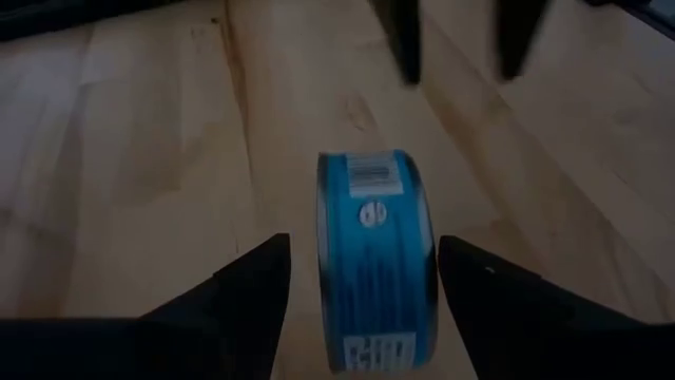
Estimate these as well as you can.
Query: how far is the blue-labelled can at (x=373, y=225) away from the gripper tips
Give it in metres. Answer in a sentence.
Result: The separation between the fingertips and the blue-labelled can at (x=373, y=225) measures 0.020 metres.
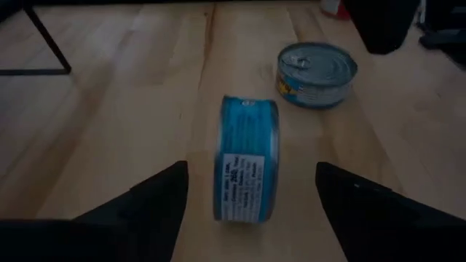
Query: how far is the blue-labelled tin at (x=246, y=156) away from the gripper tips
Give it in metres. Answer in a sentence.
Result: The separation between the fingertips and the blue-labelled tin at (x=246, y=156) measures 0.018 metres.
